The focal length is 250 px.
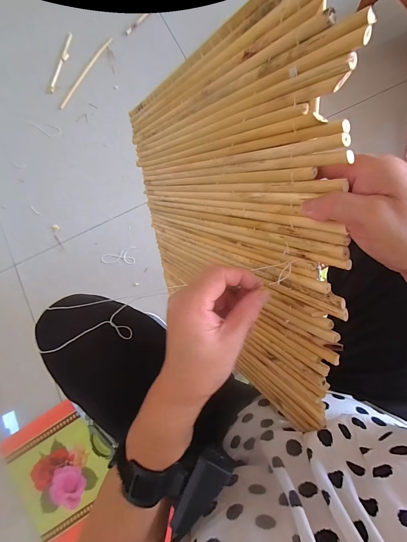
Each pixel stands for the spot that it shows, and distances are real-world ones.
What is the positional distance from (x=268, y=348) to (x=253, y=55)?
0.306 metres

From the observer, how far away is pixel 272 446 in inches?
11.10

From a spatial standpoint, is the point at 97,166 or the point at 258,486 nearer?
the point at 258,486

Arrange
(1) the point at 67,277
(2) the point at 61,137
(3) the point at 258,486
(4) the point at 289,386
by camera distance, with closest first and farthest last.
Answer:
(3) the point at 258,486, (4) the point at 289,386, (1) the point at 67,277, (2) the point at 61,137

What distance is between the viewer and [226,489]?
10.30 inches

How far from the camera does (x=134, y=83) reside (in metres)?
0.893

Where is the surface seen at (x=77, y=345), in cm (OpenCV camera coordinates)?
(-16.7, 9.9, 33.7)

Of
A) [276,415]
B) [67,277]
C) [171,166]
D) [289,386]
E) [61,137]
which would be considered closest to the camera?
[289,386]

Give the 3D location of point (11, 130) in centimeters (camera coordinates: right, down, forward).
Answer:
(-64.6, -47.3, 85.2)

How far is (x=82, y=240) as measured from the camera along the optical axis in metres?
0.800

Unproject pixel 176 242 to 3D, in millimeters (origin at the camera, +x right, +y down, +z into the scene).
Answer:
(-51, -56, 491)

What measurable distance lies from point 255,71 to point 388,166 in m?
0.143

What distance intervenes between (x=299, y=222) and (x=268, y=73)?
5.05 inches

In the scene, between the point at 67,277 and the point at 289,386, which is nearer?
the point at 289,386

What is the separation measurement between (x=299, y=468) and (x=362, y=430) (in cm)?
9.2

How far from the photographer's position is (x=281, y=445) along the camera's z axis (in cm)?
27.9

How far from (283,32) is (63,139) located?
0.891m

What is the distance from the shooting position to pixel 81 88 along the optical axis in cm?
88.6

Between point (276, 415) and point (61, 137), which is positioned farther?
point (61, 137)

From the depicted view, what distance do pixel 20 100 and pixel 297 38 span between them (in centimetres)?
106.2

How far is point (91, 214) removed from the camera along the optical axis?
2.710ft

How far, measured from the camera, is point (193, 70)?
29.8 cm

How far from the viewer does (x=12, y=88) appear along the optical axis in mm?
876
